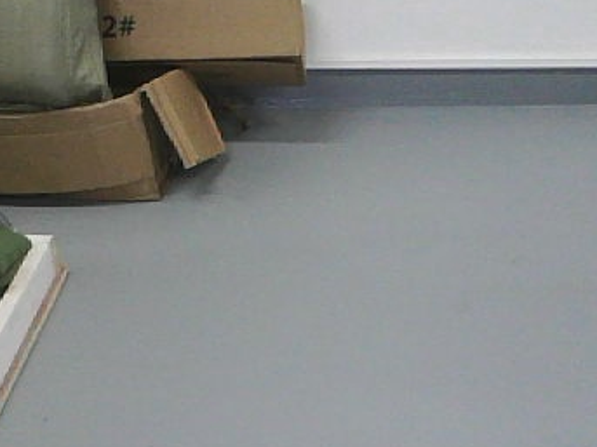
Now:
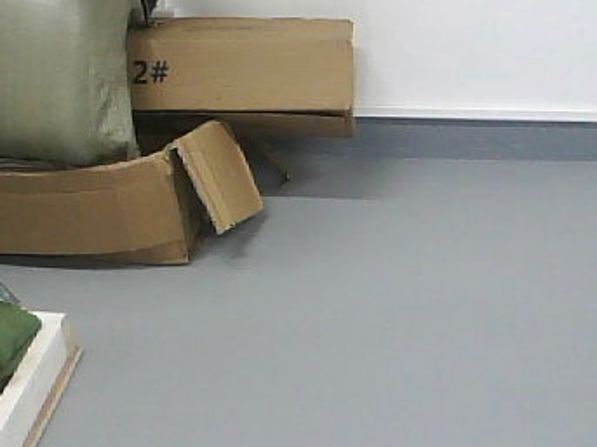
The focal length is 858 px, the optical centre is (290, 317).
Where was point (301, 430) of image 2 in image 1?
[265, 326]
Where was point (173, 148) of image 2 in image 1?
[142, 91]
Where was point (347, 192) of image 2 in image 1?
[300, 136]
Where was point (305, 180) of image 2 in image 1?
[262, 127]
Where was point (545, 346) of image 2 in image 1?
[475, 255]
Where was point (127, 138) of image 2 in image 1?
[101, 82]
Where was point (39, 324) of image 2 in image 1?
[29, 244]
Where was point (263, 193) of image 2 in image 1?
[225, 138]
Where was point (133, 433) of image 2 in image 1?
[117, 334]
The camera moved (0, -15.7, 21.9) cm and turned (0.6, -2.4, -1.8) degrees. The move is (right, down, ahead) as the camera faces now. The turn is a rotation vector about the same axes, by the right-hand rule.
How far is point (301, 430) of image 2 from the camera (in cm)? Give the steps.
In image 1: (265, 326)
Lens distortion: small
With the camera's turn undone = (265, 326) rotated by (-0.6, 2.4, 1.8) degrees = (301, 335)
Shift in y = 335 - 430 = -95 px
Pixels from centre = 335 - 317 = 18 px
Depth = (focal length * move down - pixels from centre * move ahead) / shift = (858 * (-15.7) - 18 * 21.9) / (-95) = (-13470.6 - 394.2) / (-95) = -13864.8 / (-95) = 145.9 cm
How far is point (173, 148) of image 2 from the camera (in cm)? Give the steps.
In image 1: (142, 91)
Lens distortion: small
With the camera's turn undone = (142, 91) rotated by (-0.6, 2.4, 1.8) degrees = (186, 98)
Shift in y = 98 - 148 = -50 px
Pixels from centre = 98 - 317 = -219 px
Depth = (focal length * move down - pixels from centre * move ahead) / shift = (858 * (-15.7) - (-219) * 21.9) / (-50) = (-13470.6 - (-4796.1)) / (-50) = -8674.5 / (-50) = 173.5 cm
